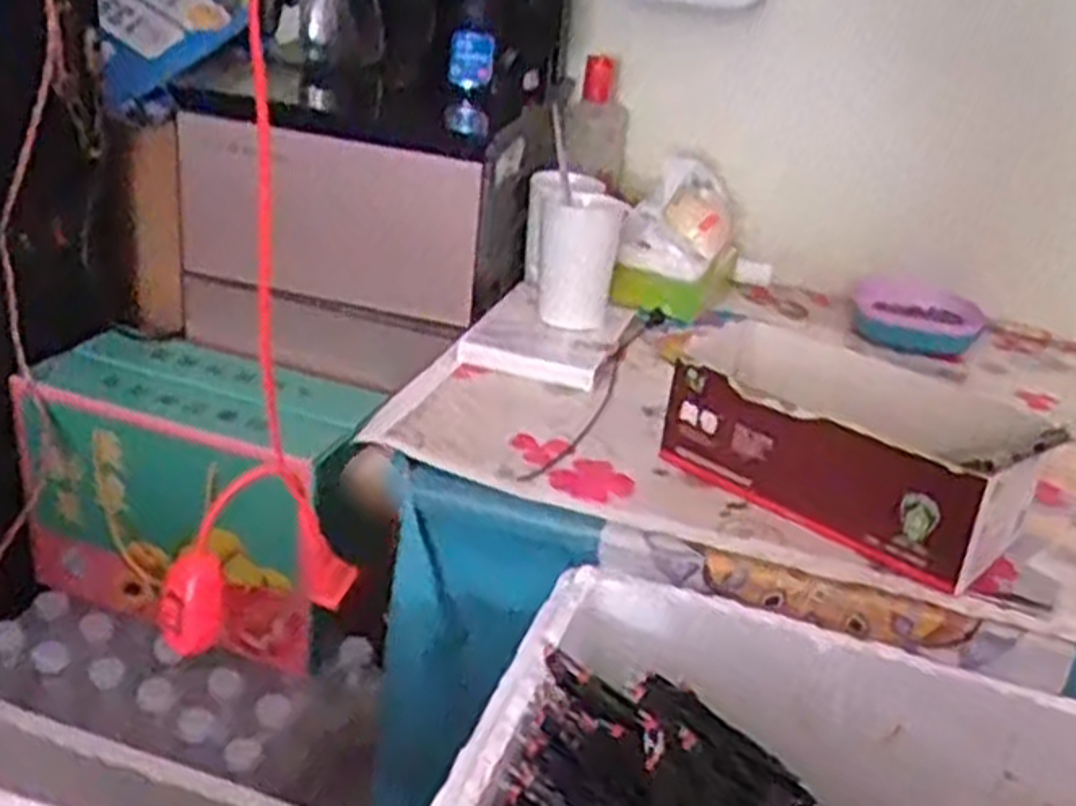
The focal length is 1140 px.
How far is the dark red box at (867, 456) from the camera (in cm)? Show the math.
Edge pixels: (675, 363), (1023, 516)
True size: about 29.2 cm
Size in pixels = sqrt((1023 - 675)^2 + (516 - 363)^2) = 380 px
Depth = focal length * true size / size in pixels = 1140 * 29.2 / 380 = 87.6 cm
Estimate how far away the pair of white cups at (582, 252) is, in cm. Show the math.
Edge pixels: (590, 189), (562, 329)
True size: about 14.0 cm
Size in pixels = sqrt((590 - 562)^2 + (329 - 189)^2) = 143 px
Depth = focal length * true size / size in pixels = 1140 * 14.0 / 143 = 111.6 cm
